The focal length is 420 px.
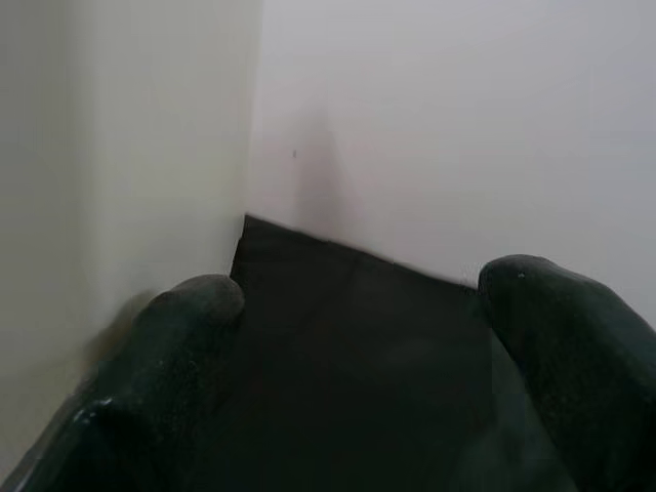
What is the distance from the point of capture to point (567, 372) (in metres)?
0.071

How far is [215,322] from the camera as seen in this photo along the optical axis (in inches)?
3.25

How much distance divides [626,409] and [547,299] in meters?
0.021

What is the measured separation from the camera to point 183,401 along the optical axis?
0.068 m

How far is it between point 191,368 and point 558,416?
6.4 cm

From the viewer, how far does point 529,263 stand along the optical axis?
8.7 centimetres

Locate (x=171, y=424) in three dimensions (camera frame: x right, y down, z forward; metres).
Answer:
(-0.025, 0.029, 0.065)

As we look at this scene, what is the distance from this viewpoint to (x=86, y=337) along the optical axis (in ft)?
0.269

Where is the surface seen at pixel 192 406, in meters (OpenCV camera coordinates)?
(-0.023, 0.028, 0.071)

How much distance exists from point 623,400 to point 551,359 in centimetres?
1.5

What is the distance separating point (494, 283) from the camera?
9.4cm

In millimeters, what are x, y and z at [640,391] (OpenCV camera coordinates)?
(43, 21, 57)

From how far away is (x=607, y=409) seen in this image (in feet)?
0.204

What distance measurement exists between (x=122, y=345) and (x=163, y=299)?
0.014 m

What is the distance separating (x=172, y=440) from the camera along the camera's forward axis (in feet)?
0.215

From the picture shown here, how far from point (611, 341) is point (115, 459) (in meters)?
0.074

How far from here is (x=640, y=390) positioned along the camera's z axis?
5.7 centimetres
